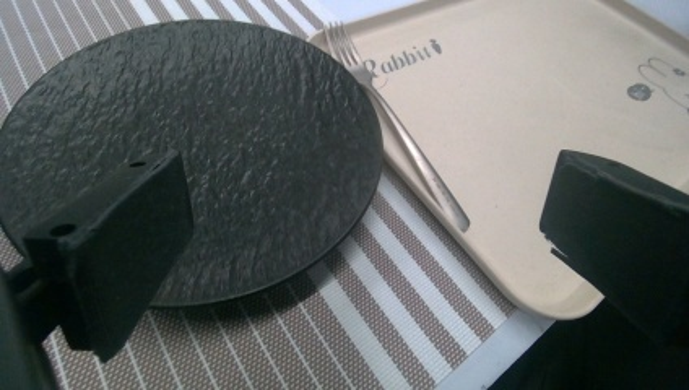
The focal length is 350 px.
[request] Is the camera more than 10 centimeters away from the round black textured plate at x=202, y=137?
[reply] Yes.
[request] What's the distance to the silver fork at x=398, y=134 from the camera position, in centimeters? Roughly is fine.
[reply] Approx. 25 centimeters.
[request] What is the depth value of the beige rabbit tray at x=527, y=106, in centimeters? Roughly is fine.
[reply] Approx. 29 centimeters.
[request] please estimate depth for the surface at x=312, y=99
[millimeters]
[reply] Approx. 238 millimeters.
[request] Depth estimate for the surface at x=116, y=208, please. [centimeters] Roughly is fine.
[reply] Approx. 6 centimeters.
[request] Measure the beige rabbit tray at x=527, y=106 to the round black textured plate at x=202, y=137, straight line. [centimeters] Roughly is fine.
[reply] Approx. 25 centimeters.
